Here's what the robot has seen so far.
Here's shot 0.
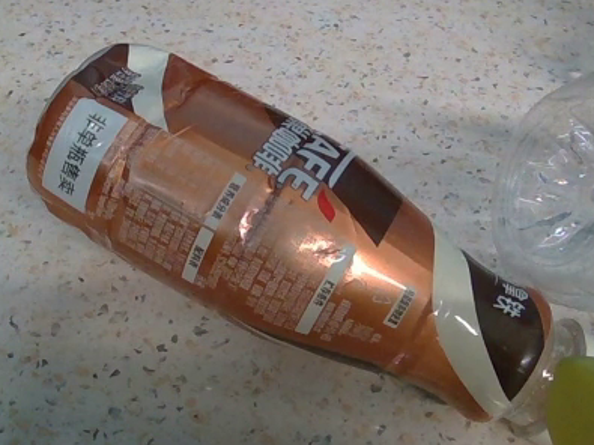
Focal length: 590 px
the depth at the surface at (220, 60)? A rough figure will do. About 0.25 metres.
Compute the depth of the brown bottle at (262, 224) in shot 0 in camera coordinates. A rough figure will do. About 0.14 metres.
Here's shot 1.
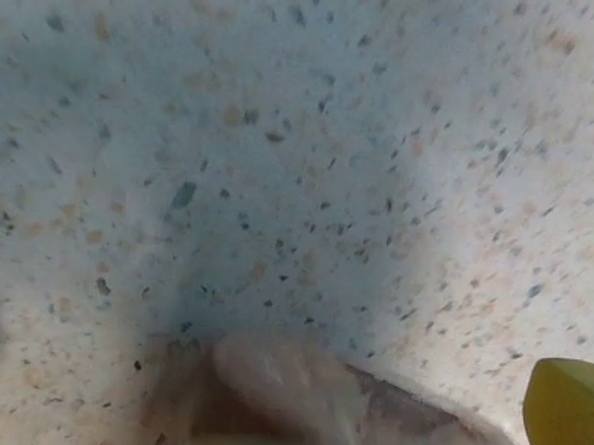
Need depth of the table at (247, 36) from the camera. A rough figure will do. About 0.11 metres.
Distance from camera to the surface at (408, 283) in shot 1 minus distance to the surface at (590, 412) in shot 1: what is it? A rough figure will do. About 0.05 metres.
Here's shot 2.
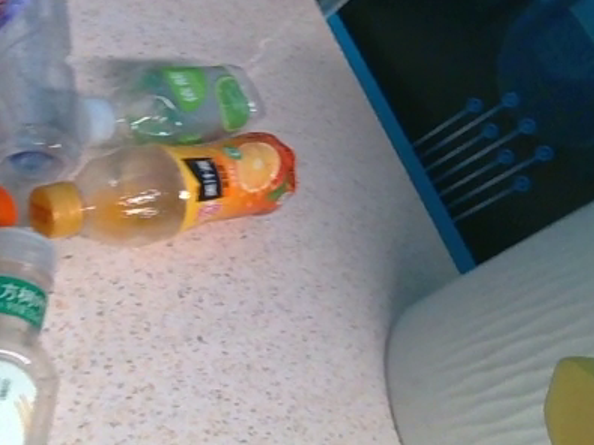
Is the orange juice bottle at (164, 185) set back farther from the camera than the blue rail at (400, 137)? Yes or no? No.
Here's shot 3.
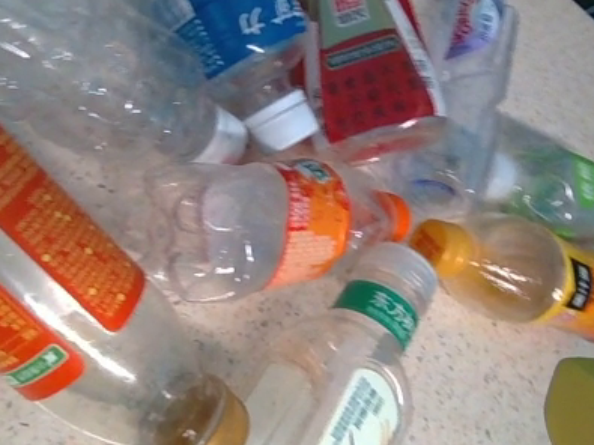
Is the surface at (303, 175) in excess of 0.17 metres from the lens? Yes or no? Yes.
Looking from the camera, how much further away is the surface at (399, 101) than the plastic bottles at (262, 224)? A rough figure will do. About 0.05 metres.
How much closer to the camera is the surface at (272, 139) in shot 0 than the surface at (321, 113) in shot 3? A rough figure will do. 0.13 metres.
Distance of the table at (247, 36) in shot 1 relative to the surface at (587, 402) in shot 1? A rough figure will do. About 0.08 metres.
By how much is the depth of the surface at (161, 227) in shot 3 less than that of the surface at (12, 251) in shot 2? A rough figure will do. 0.06 metres.
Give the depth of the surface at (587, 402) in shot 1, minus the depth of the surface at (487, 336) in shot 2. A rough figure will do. -0.36 metres.
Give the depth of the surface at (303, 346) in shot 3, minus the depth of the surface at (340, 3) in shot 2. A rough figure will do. -0.56 metres.
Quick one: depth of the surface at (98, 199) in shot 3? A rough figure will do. About 0.25 metres.
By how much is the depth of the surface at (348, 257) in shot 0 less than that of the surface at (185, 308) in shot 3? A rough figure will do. 0.13 metres.
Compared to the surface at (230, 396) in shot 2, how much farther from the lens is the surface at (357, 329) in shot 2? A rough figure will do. About 0.12 metres.
